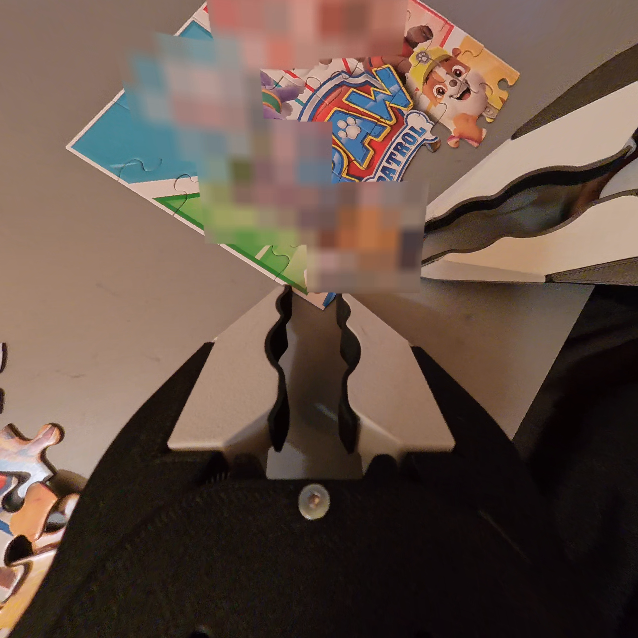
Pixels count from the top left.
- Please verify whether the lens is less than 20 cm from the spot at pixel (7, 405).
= yes
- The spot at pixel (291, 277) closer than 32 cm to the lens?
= yes
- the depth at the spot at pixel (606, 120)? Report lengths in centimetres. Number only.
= 10.7
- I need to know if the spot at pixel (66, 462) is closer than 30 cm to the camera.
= yes
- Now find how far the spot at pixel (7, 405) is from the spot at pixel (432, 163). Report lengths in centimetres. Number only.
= 27.1
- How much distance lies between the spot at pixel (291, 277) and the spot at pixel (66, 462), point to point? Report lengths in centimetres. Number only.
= 14.1
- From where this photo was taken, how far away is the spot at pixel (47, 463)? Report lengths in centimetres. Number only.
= 12.6
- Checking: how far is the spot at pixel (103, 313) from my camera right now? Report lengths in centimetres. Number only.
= 13.8
